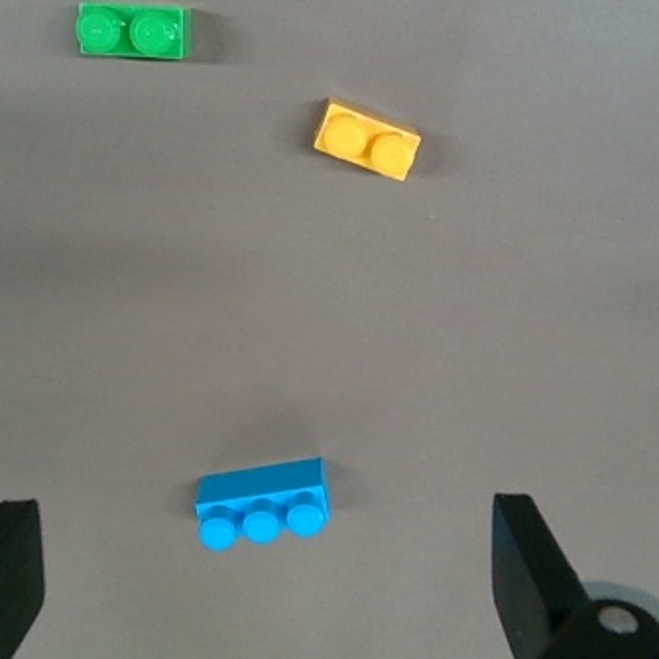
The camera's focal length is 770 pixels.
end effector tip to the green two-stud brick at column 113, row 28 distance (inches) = 13.9
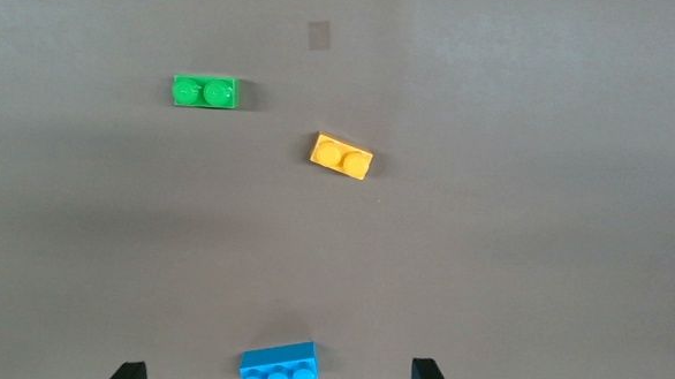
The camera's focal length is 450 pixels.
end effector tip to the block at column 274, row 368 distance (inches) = 16.3
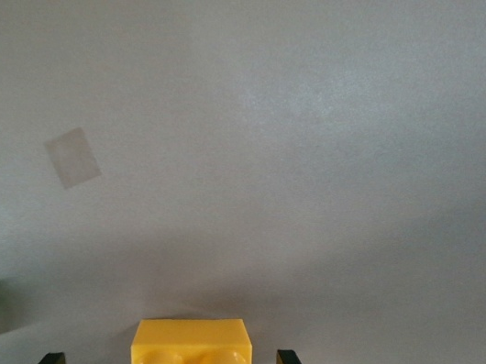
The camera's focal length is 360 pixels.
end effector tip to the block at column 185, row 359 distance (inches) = 0.8
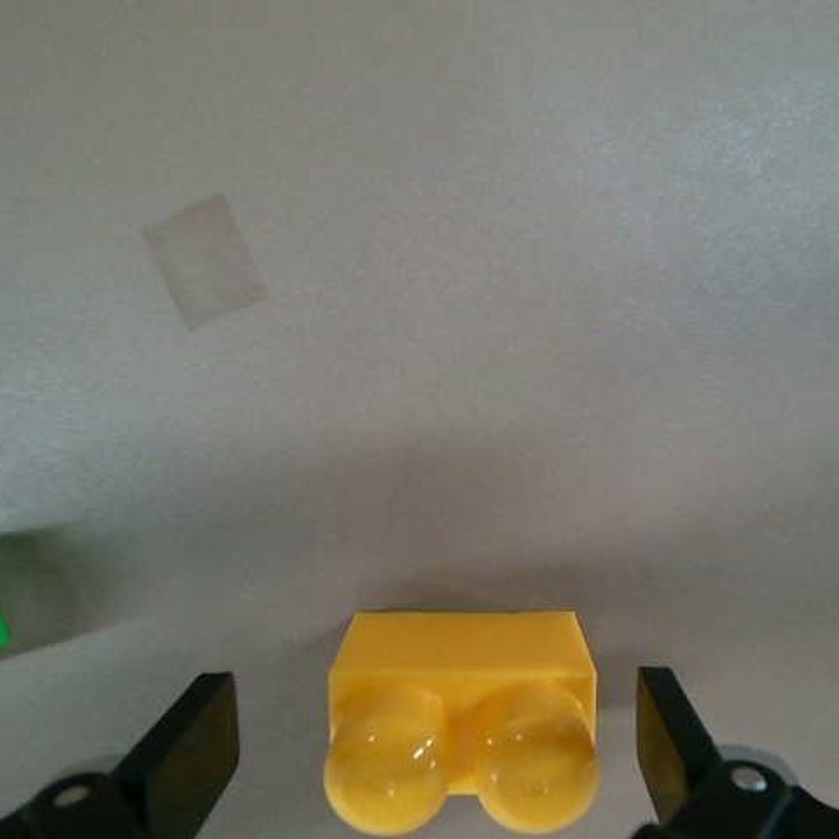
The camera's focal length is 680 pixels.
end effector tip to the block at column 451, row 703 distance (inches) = 0.3
